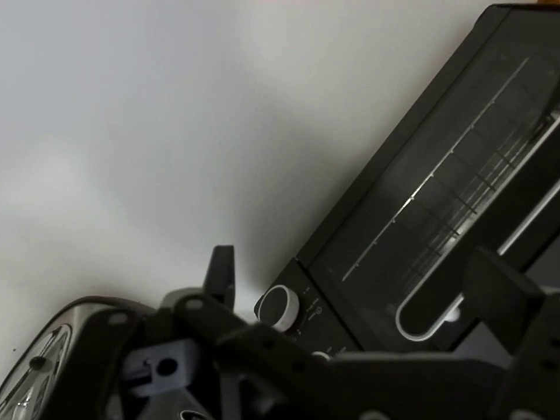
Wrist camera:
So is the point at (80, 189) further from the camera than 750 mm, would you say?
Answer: No.
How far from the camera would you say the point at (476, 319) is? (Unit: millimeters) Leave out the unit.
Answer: 259
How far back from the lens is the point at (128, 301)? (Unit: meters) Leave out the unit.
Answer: 0.424
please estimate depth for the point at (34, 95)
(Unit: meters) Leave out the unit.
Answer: 0.340
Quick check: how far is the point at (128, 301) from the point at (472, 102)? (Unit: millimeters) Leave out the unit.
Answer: 365
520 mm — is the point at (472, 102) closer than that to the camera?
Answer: Yes.
